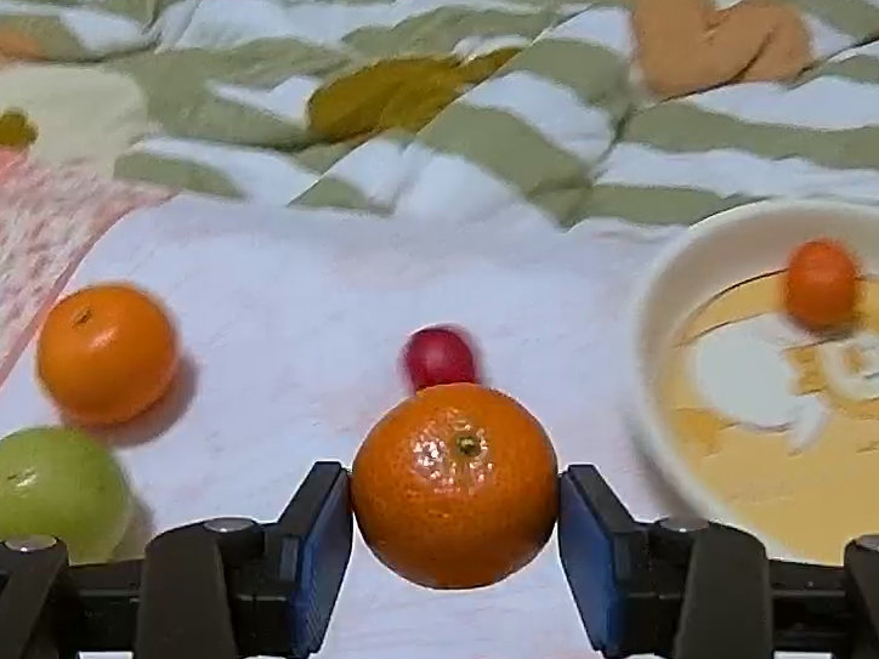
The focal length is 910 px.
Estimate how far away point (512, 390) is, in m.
0.354
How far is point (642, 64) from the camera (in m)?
0.864
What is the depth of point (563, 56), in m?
0.833
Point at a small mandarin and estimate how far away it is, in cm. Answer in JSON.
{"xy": [822, 283], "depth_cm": 35.2}
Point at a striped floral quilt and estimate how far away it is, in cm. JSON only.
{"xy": [437, 34], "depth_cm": 94.7}
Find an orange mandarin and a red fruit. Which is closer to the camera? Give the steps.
Orange mandarin: at (455, 501), depth ≈ 13.0 cm
Red fruit: at (440, 358), depth ≈ 34.0 cm
Comparison: 13.0 < 34.0
Closer: orange mandarin
